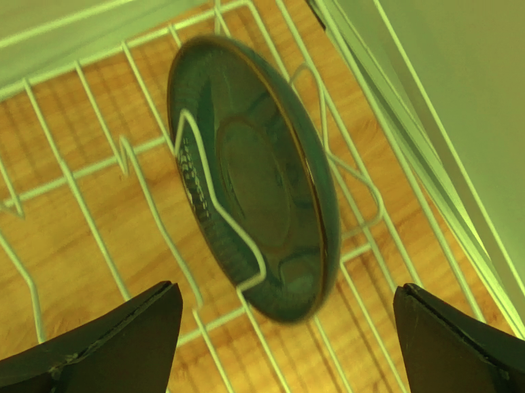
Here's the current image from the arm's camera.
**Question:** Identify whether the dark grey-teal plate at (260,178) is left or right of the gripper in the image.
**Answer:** Left.

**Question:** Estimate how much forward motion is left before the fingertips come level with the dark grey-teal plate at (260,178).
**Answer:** 6.2 centimeters.

